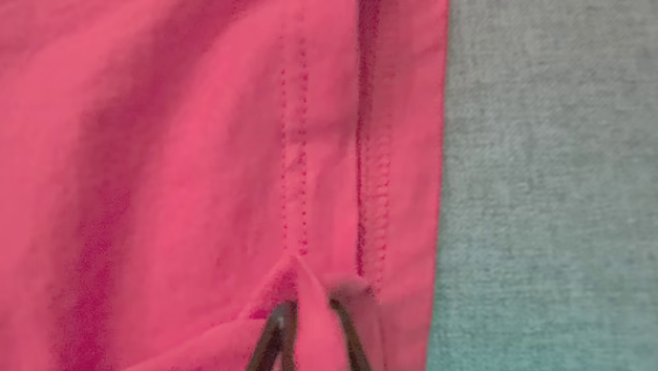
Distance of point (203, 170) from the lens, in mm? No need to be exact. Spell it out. One hundred twenty-seven millimetres
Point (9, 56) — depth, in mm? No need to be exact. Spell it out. One hundred forty-four millimetres
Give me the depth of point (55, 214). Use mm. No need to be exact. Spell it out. One hundred sixteen millimetres
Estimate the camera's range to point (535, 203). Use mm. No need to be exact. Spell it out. One hundred twenty-one millimetres
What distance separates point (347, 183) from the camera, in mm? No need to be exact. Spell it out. One hundred twenty-six millimetres
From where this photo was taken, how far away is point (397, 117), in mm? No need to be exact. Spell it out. One hundred thirty-four millimetres
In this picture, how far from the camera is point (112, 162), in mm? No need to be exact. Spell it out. One hundred twenty-eight millimetres
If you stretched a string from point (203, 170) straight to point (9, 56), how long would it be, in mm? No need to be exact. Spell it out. Sixty-eight millimetres
